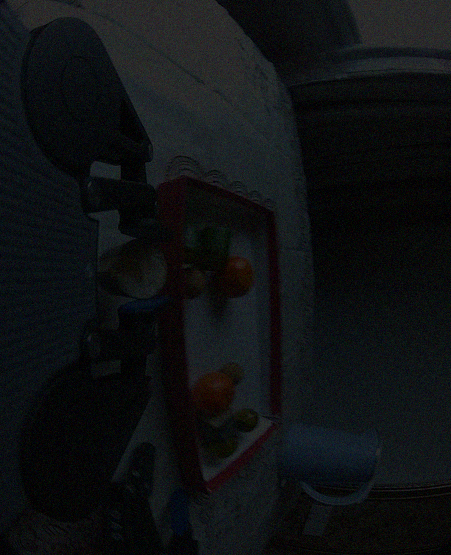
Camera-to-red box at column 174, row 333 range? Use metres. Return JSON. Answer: {"answer_m": 0.193}
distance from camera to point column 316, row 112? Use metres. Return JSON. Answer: {"answer_m": 0.672}
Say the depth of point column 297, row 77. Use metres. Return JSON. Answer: {"answer_m": 0.610}
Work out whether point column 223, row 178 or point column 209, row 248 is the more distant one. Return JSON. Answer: {"answer": "point column 223, row 178"}
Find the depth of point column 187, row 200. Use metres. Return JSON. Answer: {"answer_m": 0.242}
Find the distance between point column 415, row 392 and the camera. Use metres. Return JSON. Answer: {"answer_m": 0.862}
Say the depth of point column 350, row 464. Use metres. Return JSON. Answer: {"answer_m": 0.396}
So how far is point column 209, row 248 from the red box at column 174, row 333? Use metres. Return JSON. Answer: {"answer_m": 0.084}
